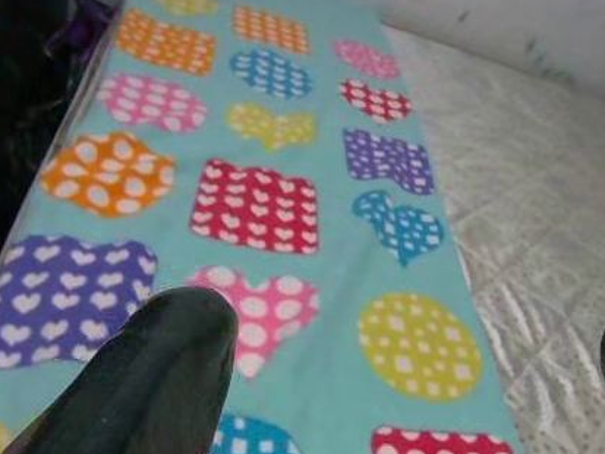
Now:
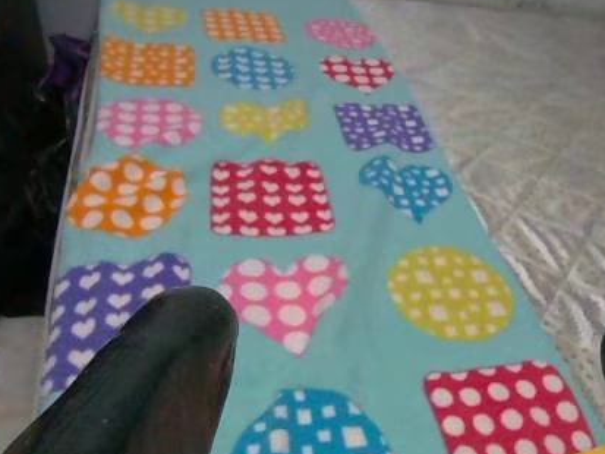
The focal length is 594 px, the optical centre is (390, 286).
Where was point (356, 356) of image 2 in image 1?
[309, 392]
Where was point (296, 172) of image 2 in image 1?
[291, 187]
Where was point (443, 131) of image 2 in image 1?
[446, 178]
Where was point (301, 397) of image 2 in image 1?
[240, 425]
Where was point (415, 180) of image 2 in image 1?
[408, 222]
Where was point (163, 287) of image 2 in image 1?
[122, 277]
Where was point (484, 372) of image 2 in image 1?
[436, 436]
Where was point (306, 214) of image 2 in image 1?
[291, 232]
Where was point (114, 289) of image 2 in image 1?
[71, 267]
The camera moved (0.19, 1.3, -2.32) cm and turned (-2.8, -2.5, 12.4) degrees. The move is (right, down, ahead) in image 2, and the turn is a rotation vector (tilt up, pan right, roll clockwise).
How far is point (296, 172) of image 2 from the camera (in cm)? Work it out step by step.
Match in image 1: (291, 187)
Lens distortion: small
Corrected for the turn = (291, 187) rotated by (2.8, 2.5, -12.4) degrees = (294, 179)
Shift in y = 179 - 172 = 7 px, too small to triangulate
Depth ≈ 71.4 cm
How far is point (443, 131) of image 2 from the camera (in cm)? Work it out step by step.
Match in image 1: (446, 178)
Lens distortion: small
Corrected for the turn = (446, 178) rotated by (2.8, 2.5, -12.4) degrees = (445, 135)
Shift in y = 135 - 131 = 4 px, too small to triangulate
Depth ≈ 87.5 cm
